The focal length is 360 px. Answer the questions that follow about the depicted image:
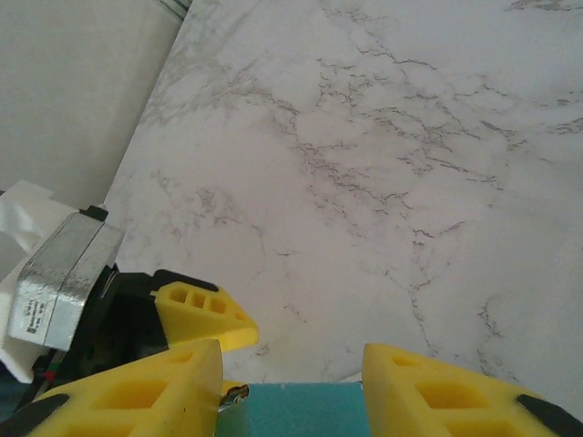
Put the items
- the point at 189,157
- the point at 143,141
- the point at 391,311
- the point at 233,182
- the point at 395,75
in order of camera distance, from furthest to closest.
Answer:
the point at 143,141 > the point at 189,157 > the point at 233,182 > the point at 395,75 > the point at 391,311

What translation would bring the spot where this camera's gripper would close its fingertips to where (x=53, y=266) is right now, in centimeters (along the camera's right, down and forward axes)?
(-8.7, -2.0, 3.6)

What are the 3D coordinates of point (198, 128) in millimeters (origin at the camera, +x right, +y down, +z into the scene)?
(-115, -115, 443)

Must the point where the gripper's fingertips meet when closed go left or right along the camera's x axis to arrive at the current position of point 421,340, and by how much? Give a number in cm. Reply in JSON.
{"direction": "right", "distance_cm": 6.7}

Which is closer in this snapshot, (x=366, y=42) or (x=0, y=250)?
(x=366, y=42)

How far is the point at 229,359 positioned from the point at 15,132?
0.53 metres

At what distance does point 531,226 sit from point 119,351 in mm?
223

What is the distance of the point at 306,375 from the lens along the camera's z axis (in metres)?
0.23

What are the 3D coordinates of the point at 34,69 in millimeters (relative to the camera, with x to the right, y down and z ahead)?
(-399, -236, 551)

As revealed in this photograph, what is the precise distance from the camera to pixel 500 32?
212 millimetres

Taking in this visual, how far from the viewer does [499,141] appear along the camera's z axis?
192mm

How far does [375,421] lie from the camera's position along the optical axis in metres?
0.08

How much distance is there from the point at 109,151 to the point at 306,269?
0.54 metres

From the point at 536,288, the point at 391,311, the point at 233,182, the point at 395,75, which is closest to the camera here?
the point at 536,288

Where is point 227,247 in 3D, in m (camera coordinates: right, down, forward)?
(-0.058, 0.023, 0.324)

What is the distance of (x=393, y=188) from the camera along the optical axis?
0.23 meters

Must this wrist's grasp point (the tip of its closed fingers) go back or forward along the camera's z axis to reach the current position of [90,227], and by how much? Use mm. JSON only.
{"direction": "forward", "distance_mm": 55}

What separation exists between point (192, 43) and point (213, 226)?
0.36 m

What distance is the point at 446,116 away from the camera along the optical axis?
0.22m

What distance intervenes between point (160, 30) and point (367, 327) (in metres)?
0.68

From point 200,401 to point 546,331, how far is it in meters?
0.15

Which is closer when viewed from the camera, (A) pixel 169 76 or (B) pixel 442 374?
(B) pixel 442 374

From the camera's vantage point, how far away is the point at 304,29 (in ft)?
1.17

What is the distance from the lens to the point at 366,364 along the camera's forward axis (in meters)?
0.09

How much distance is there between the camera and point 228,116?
0.40 meters

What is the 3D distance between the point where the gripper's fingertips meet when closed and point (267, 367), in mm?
170

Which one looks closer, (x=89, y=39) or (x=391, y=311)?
(x=391, y=311)
